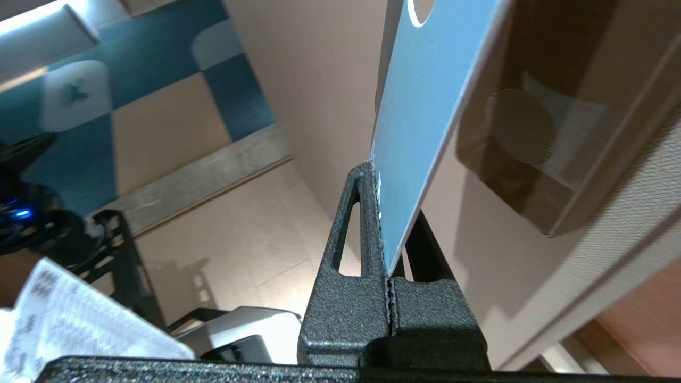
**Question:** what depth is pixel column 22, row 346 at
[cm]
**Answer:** 30.4 centimeters

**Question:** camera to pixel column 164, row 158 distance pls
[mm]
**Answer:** 1454 millimeters

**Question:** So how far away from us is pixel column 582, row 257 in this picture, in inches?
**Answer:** 6.9 inches

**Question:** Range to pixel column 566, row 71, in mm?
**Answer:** 112 millimeters

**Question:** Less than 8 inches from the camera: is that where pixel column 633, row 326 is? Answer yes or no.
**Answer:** no

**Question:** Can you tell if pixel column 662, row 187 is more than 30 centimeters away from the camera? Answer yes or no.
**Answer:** no

